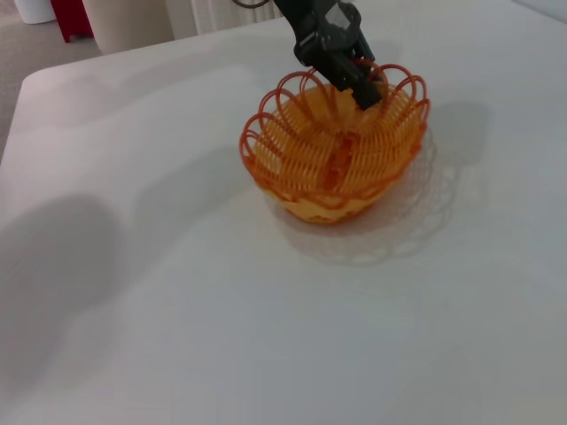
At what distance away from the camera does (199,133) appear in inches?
21.14

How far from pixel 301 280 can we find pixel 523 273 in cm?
14.1

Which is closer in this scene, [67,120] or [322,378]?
[322,378]

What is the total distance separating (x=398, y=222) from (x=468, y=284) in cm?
7.4

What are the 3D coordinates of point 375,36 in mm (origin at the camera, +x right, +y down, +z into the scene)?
(107, -220, 671)

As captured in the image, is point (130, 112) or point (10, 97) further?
point (10, 97)

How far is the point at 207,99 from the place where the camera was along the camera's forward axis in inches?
23.42

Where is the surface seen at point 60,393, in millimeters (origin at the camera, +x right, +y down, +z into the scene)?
(-133, 105, 316)

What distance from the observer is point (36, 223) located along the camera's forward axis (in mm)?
451

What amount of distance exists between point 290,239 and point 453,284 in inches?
4.69

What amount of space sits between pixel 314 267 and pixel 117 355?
0.451ft

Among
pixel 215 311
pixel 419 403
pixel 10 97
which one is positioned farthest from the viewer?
pixel 10 97

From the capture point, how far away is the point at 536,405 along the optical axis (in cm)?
27.4

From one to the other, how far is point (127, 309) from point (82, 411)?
0.244 feet

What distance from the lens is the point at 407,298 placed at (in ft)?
1.11

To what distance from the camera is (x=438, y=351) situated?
0.31 m

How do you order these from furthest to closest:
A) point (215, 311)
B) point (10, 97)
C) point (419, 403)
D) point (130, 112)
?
point (10, 97) → point (130, 112) → point (215, 311) → point (419, 403)

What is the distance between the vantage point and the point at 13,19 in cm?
236.3

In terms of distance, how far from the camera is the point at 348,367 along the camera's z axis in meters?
0.30

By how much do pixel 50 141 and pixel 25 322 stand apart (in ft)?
0.85

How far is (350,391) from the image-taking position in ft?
0.96

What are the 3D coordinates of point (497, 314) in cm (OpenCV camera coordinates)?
(12.3, 6.0, 32.0)

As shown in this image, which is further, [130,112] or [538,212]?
[130,112]
